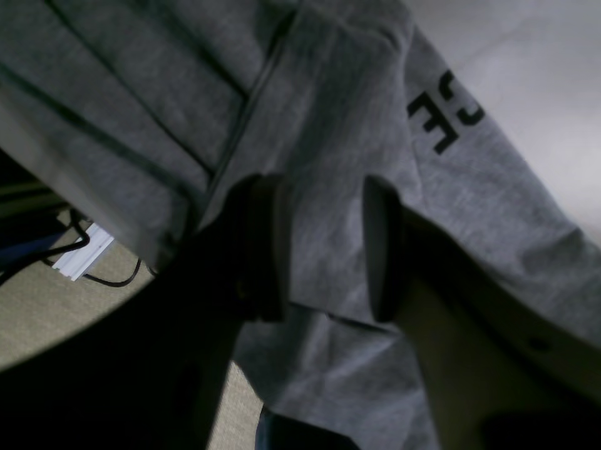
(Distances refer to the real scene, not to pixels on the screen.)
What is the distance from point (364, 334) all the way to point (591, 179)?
7.21 inches

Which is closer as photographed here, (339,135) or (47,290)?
(339,135)

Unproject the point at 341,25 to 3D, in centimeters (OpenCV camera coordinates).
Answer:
(2.1, -9.9, 17.0)

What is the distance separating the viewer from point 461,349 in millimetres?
64

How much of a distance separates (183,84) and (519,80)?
0.624ft

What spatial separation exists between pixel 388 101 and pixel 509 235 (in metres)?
0.121

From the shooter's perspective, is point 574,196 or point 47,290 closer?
point 574,196

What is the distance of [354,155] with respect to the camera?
0.182 m

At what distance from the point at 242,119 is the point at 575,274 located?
0.246 m

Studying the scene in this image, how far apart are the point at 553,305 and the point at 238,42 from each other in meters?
0.264

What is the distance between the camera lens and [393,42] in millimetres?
171

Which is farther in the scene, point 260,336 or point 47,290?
point 47,290

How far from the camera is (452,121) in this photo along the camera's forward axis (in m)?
0.191

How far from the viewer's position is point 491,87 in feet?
0.624

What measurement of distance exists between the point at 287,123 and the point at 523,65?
14.2 cm

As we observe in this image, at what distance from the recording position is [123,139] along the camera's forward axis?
19.4 centimetres

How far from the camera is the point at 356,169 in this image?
0.185 meters

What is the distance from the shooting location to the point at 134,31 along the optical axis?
0.181 meters

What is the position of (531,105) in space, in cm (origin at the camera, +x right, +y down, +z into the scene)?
(13.9, -7.2, 19.6)

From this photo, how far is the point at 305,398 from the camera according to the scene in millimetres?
218

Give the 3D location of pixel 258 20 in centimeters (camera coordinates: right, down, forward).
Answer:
(-2.0, -10.2, 17.3)
